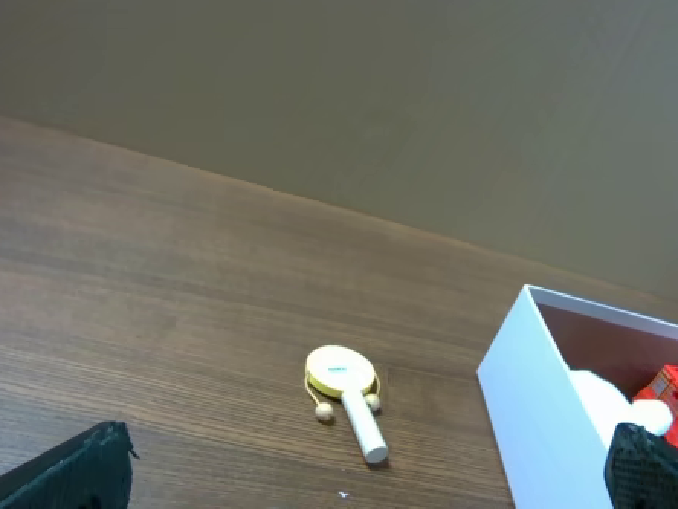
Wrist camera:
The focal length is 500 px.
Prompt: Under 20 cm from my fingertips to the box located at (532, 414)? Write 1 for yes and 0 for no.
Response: 0

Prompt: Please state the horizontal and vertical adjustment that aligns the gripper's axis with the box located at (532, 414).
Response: 10.2 cm right, 14.8 cm down

